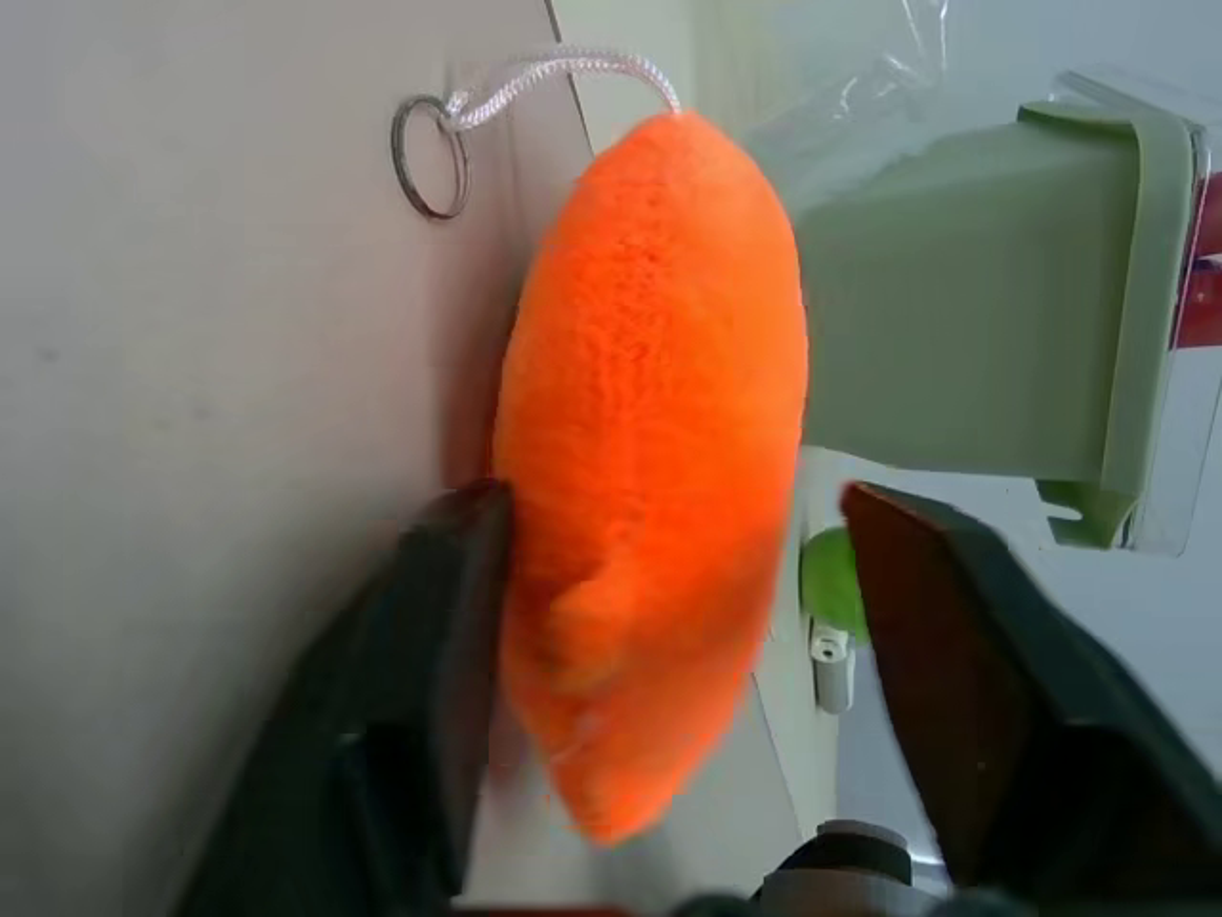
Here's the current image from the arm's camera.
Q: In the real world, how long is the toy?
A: 4.0 inches
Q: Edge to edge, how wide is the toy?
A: 1.7 inches
